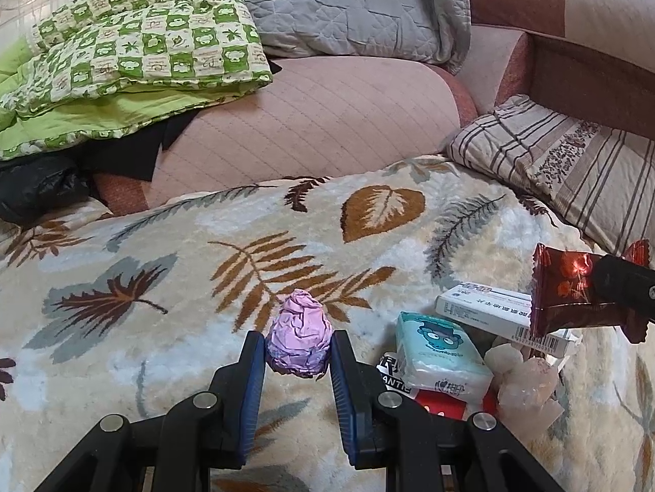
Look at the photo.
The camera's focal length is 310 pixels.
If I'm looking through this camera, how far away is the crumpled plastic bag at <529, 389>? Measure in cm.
13.1 cm
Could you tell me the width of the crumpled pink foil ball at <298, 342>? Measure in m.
0.023 m
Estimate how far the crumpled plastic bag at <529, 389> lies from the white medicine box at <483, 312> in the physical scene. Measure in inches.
2.7 in
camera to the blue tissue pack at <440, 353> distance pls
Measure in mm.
159 mm
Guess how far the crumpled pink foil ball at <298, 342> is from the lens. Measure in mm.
108 mm
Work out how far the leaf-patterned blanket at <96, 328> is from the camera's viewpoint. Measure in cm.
22.4 cm
